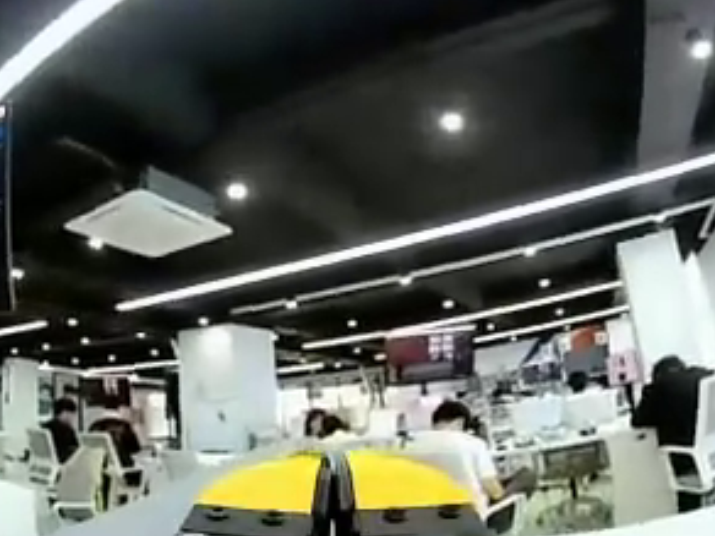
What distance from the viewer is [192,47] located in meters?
2.401

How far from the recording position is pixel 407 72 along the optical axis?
2.778 metres

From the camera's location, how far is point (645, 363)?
485.9cm

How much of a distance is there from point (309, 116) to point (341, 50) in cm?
59.6

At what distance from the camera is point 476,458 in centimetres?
230.1

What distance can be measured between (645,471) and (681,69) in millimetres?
2382

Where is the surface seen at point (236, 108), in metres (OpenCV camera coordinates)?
(-0.718, -0.941, 2.902)

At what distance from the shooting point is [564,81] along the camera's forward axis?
2945mm

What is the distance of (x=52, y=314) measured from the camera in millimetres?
4612

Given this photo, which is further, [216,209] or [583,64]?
[216,209]

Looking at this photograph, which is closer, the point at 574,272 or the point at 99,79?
the point at 99,79

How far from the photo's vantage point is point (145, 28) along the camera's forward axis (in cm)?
221.2

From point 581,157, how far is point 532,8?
1.729m

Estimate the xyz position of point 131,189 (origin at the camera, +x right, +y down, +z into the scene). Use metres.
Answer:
(-1.419, -0.475, 2.991)

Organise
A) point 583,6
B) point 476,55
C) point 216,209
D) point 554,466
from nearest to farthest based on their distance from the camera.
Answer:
point 583,6 → point 476,55 → point 554,466 → point 216,209

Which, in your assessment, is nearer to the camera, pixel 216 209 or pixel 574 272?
pixel 216 209

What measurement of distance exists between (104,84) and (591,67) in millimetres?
2927

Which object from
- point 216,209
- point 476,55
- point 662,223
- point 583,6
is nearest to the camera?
point 583,6

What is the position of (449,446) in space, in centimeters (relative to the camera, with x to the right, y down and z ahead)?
(44.1, 85.7, 233.9)

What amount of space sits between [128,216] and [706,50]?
3.766 m

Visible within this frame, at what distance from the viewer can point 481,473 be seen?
2286 mm

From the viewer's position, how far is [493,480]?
7.549 ft

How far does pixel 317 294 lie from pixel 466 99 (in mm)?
2578
